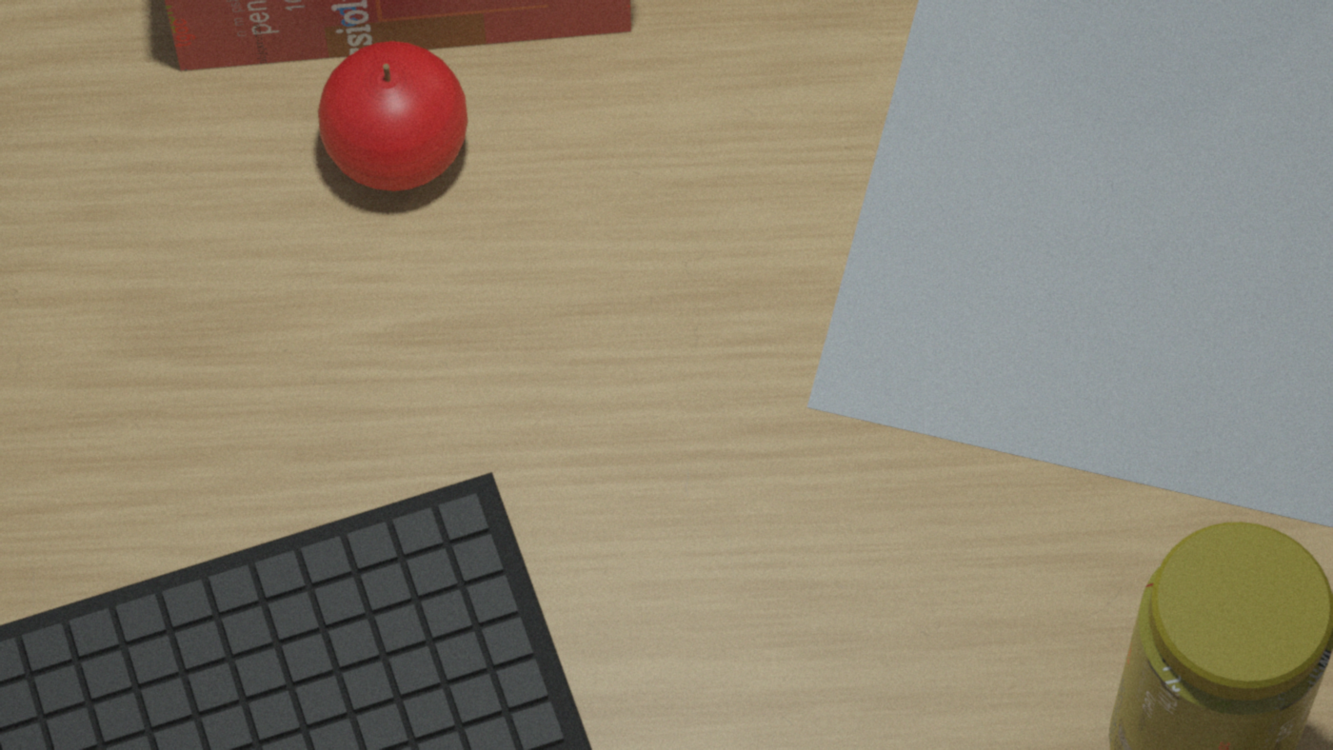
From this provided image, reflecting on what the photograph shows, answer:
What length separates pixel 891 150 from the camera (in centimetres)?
158.3

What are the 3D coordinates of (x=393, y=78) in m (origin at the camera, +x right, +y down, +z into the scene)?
(-0.112, -0.122, 1.534)

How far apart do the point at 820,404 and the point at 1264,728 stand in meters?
0.261

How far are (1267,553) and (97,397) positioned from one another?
0.491 m

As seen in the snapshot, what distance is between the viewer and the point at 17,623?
1470mm

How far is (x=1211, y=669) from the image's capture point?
1323 mm

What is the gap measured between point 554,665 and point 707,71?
28.9 centimetres

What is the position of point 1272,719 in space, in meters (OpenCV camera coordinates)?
(0.218, 0.124, 1.345)

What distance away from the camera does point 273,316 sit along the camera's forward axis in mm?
1549

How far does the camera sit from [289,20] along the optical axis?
1.578m

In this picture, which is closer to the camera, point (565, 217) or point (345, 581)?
point (345, 581)

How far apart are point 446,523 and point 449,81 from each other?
0.191m

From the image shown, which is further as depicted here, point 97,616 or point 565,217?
point 565,217

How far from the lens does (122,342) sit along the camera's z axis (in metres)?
1.544

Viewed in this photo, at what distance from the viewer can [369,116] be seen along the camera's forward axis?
5.021 feet

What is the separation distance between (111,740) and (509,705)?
0.507ft

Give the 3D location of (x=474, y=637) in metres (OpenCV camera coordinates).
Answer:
(-0.075, 0.103, 1.463)

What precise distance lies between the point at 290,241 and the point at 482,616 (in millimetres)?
199

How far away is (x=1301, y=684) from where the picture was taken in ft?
4.392

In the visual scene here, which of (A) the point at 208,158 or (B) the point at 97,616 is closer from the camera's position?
(B) the point at 97,616

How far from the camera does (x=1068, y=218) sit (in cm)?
156.7
